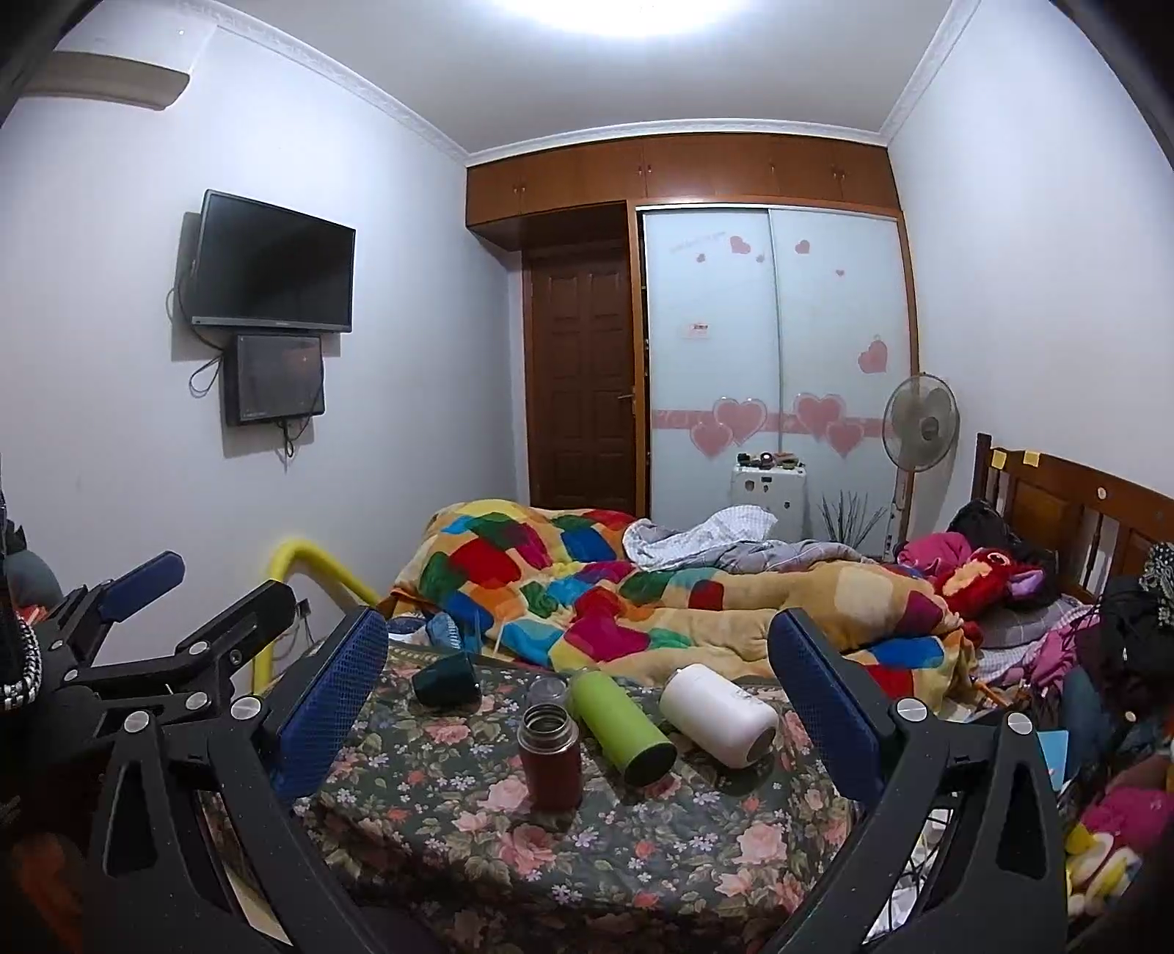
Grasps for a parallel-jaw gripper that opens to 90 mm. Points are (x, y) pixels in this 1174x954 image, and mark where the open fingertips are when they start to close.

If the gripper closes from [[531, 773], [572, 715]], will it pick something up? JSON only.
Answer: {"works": true}

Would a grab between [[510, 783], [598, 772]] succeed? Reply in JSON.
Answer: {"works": false, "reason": "misses"}

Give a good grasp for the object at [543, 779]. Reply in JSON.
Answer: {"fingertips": [[508, 745], [589, 736]]}

